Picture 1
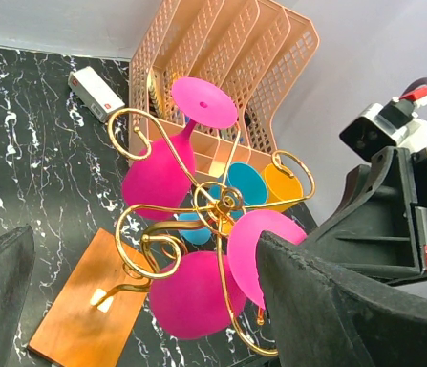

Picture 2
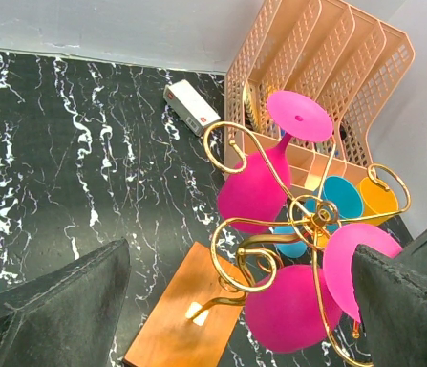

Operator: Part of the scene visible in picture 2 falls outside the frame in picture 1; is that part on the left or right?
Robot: Left.
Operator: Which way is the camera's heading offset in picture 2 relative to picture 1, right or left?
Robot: Left.
